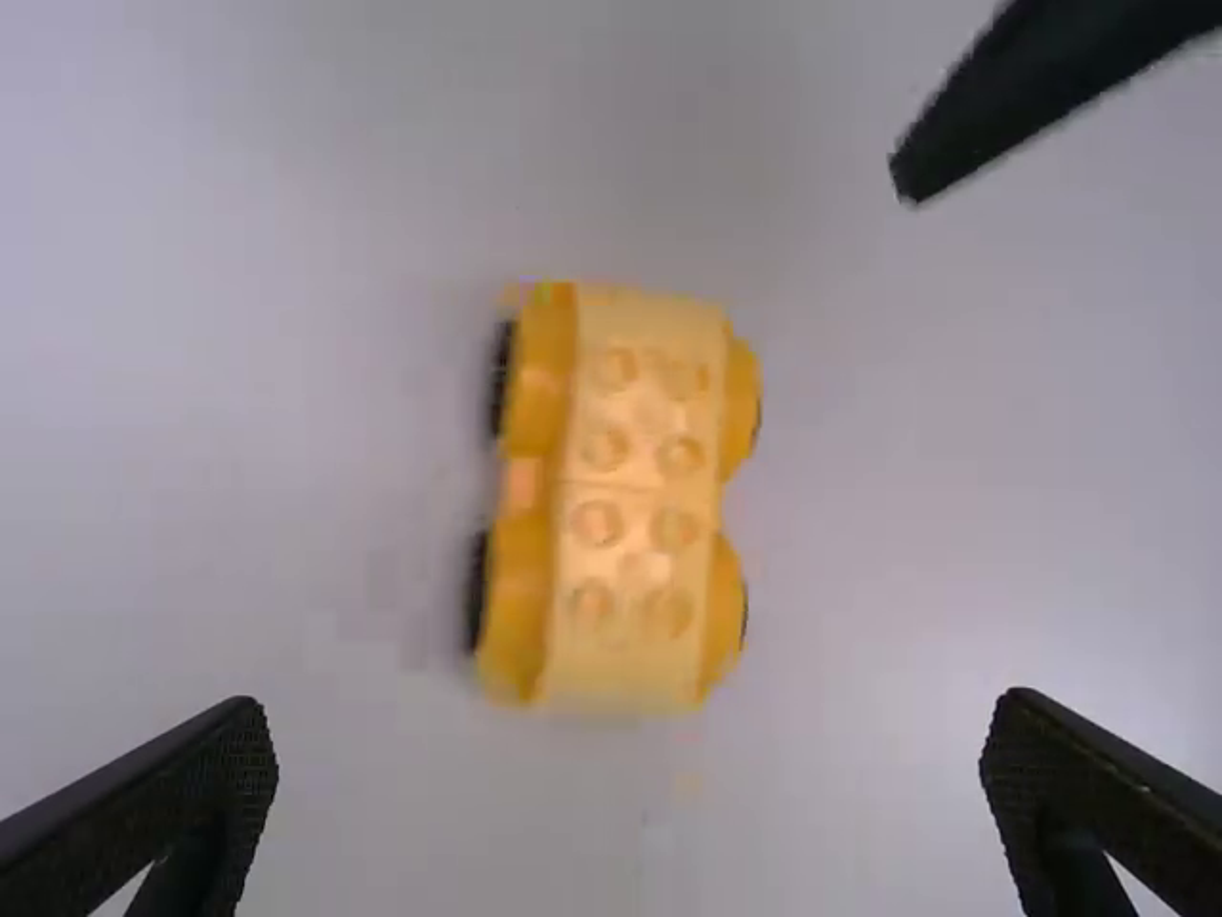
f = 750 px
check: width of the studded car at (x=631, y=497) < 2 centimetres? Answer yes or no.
no
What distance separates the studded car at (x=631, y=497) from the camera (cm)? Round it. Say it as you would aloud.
fifteen centimetres
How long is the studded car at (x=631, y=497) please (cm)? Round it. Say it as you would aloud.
nine centimetres
